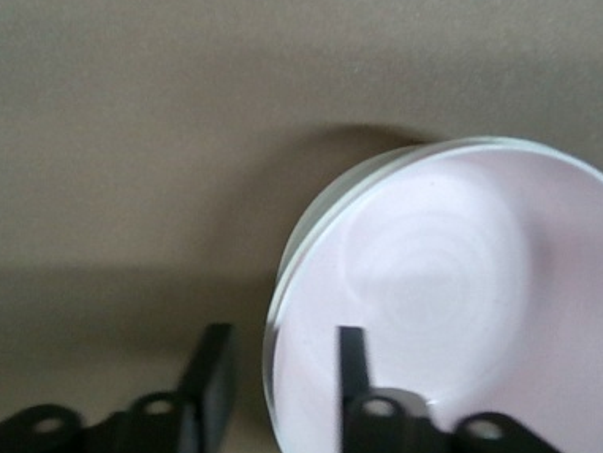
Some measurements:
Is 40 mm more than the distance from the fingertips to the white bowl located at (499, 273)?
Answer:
no
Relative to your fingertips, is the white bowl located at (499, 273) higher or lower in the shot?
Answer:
higher
